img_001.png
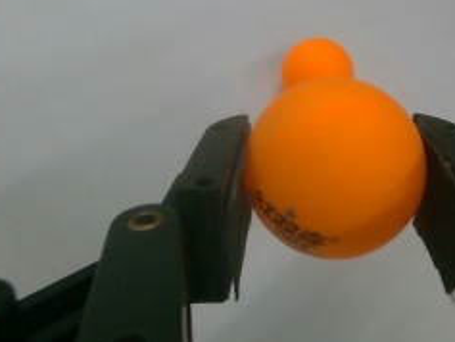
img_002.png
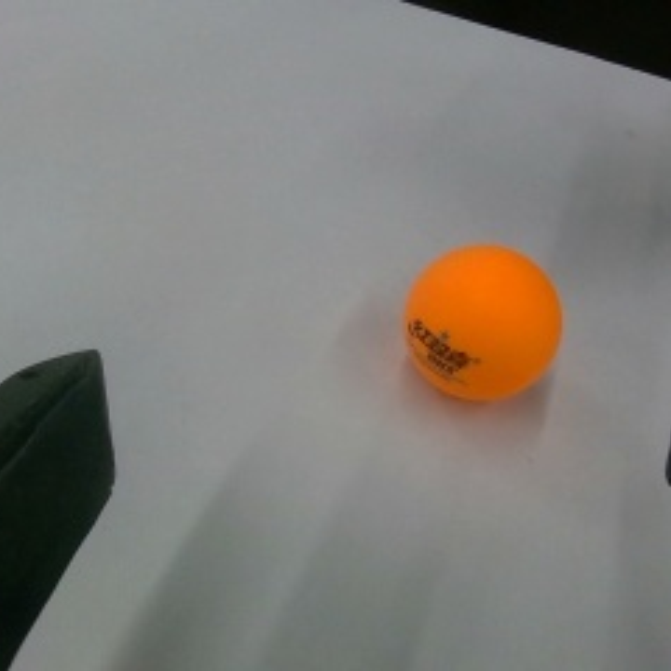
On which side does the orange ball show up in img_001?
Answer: right
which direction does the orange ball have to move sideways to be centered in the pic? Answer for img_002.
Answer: left
